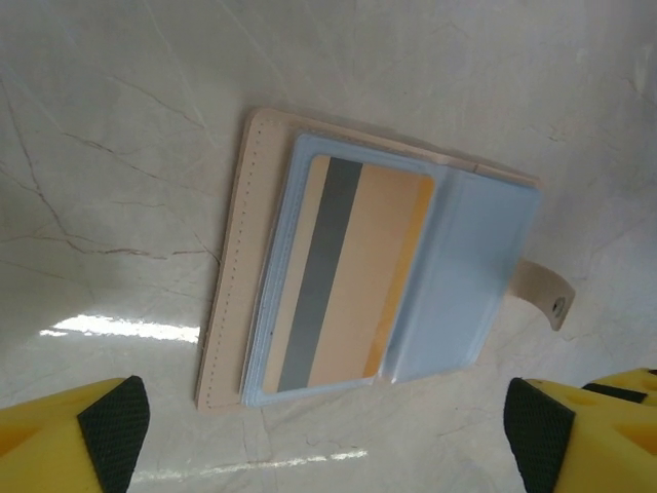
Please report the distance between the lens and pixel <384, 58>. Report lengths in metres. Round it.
0.13

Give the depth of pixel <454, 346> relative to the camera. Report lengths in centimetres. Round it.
20

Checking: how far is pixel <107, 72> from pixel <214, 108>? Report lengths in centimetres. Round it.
3

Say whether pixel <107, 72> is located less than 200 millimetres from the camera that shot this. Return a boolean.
True

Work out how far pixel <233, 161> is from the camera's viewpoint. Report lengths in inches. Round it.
5

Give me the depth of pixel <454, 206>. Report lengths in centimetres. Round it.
16

